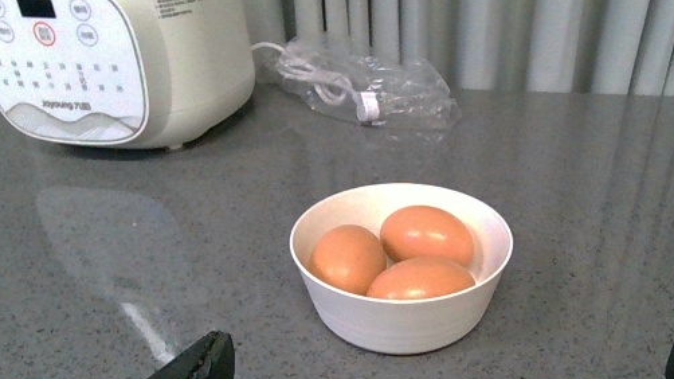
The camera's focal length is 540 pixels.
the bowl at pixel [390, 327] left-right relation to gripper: left
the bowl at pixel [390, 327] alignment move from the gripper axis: left: 12 millimeters; down: 93 millimeters
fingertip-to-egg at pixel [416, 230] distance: 205 millimeters
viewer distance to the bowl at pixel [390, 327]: 247 millimeters
